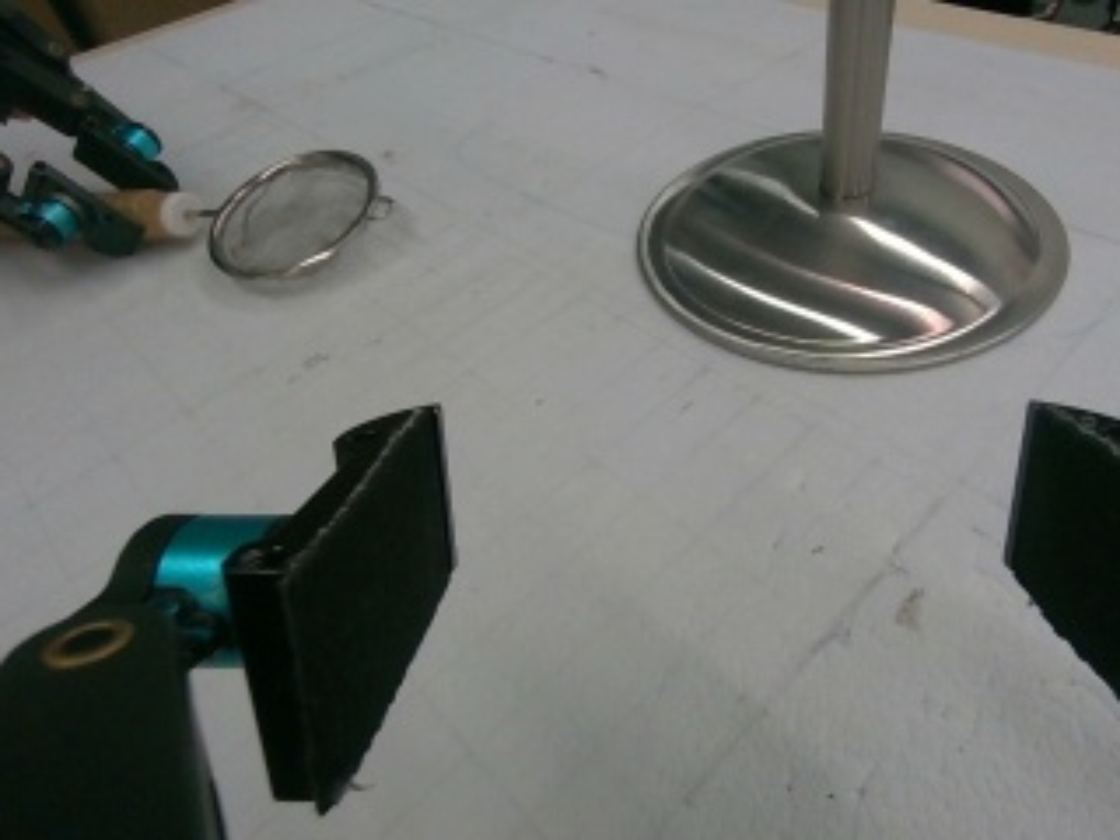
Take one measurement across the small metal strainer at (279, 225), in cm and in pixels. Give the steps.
Real size ≈ 7.4 cm
Edges: (223, 268), (365, 161)
Size in the image = sqrt((365 - 223)^2 + (268 - 161)^2) = 178 px
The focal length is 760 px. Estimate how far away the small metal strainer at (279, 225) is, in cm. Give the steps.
Depth = focal length * real size / size in the image = 760 * 7.4 / 178 = 31.6 cm
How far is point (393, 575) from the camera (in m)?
0.08
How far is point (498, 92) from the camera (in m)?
0.39
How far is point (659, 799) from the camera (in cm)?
15.0
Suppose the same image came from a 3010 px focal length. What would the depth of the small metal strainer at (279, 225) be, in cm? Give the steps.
Depth = focal length * real size / size in the image = 3010 * 7.4 / 178 = 125.1 cm
